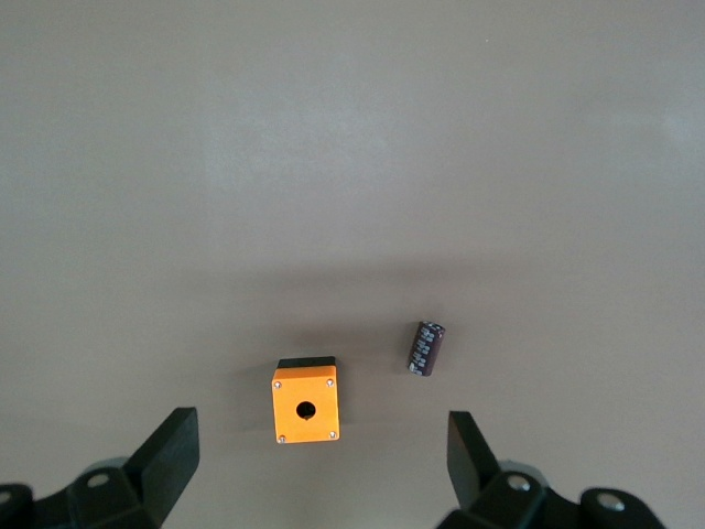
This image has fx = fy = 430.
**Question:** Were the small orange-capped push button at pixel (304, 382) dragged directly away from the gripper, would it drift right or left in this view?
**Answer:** Left

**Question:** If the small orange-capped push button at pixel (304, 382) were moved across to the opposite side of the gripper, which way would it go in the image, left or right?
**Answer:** Right

